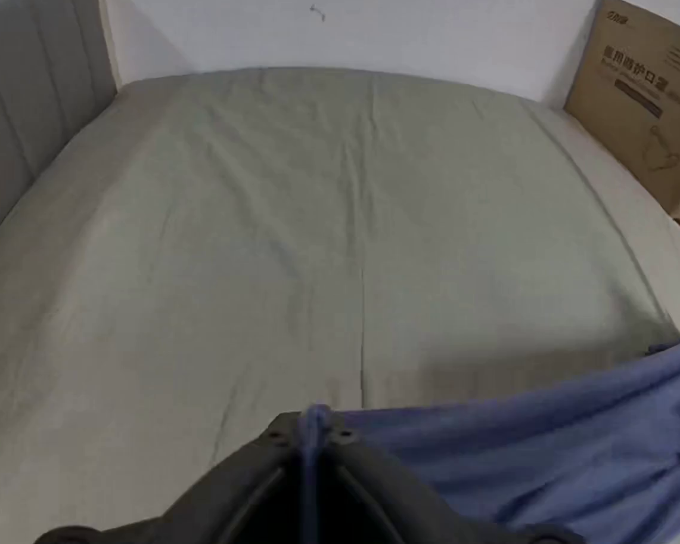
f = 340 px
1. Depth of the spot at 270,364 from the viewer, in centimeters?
Close to 27.8 centimeters.
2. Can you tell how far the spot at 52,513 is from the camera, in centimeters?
It's about 15.3 centimeters away.
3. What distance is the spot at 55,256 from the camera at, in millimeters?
Around 321 millimeters.
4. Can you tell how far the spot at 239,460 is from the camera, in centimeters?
Around 7.7 centimeters.
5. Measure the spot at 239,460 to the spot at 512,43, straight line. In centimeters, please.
roughly 123.0 centimeters
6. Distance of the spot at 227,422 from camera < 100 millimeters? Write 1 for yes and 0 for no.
0
